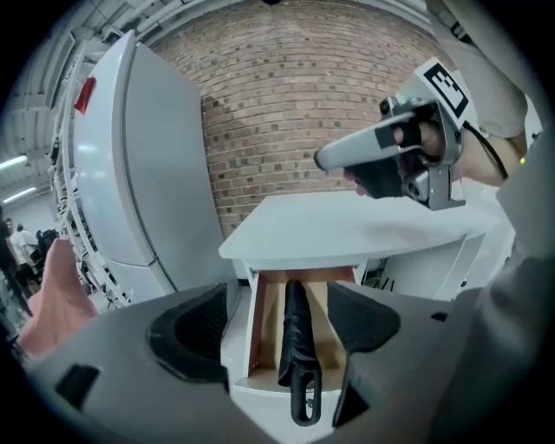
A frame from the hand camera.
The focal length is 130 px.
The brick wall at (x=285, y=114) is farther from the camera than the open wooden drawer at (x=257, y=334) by 0.344 meters.
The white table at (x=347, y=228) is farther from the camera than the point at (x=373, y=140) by 0.233 meters.
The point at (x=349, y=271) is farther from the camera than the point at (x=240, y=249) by 0.063 meters.
